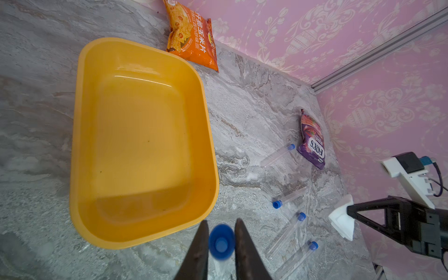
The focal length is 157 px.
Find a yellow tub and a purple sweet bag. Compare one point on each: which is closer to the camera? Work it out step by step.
Yellow tub: at (74, 145), depth ≈ 15.3 cm
Purple sweet bag: at (313, 143), depth ≈ 51.1 cm
Comparison: 15.3 < 51.1
Closer to the camera: yellow tub
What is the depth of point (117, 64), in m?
0.240
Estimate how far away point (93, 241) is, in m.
0.140
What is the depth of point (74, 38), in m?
0.243
